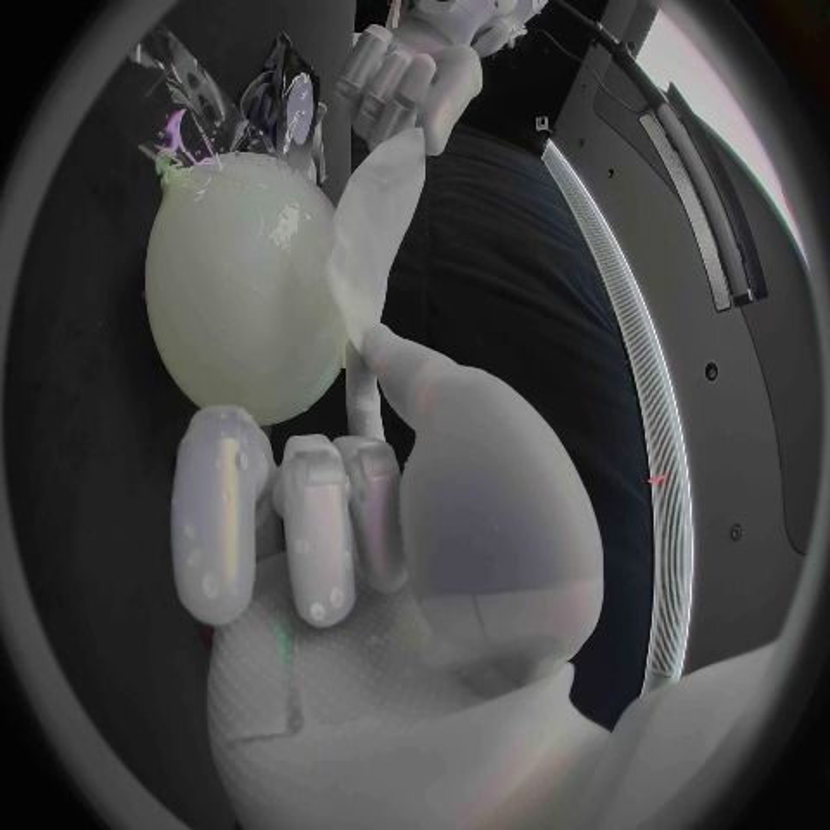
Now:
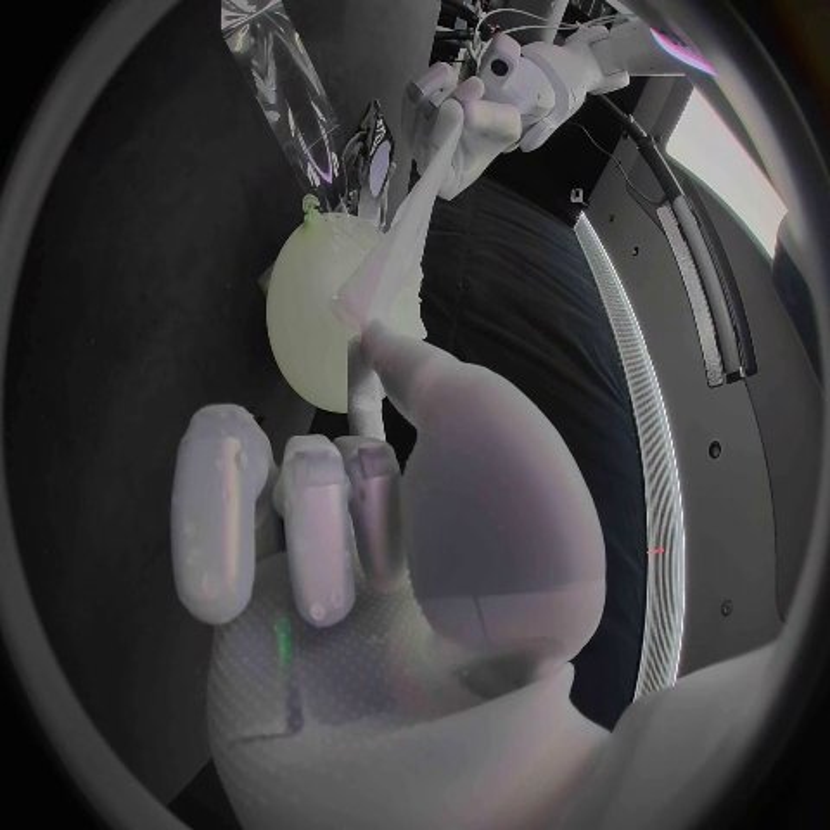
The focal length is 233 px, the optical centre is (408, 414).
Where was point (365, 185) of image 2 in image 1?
[281, 130]
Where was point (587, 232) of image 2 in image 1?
[556, 160]
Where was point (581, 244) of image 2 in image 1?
[551, 173]
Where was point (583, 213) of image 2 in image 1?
[550, 141]
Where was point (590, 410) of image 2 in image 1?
[579, 343]
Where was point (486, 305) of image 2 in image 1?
[457, 248]
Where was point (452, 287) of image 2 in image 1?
[417, 237]
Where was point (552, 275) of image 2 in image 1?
[524, 207]
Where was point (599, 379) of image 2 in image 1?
[584, 309]
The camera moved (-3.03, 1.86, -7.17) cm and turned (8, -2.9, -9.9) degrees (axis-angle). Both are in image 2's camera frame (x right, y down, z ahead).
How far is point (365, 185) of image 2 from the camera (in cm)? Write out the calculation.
In image 1: (281, 130)
Lens distortion: too large to triangulate
Depth ≈ 29.7 cm
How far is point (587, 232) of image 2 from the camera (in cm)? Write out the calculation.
In image 1: (556, 160)
Lens distortion: too large to triangulate
Depth ≈ 173.0 cm
